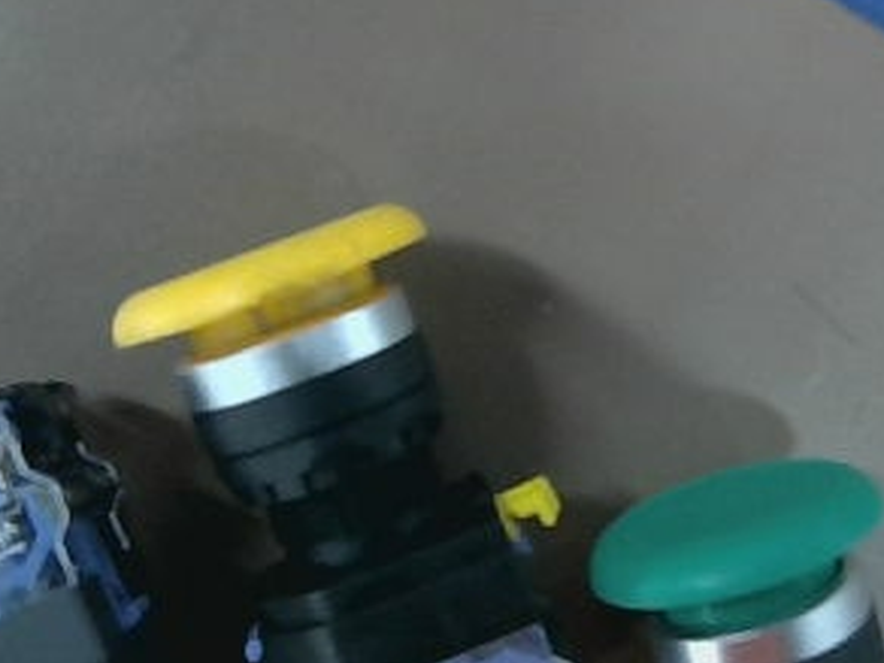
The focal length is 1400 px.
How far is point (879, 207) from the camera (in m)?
0.201
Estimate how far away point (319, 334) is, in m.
0.161
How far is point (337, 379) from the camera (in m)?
0.162
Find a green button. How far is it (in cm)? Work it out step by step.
Position in the image: (740, 546)
Edges: (593, 585), (881, 513)
Size in pixels = sqrt((881 - 593)^2 + (585 - 513)^2) = 297 px
Actual size ≈ 3.7 cm
Depth = focal length * actual size / size in pixels = 1400 * 3.7 / 297 = 17.4 cm
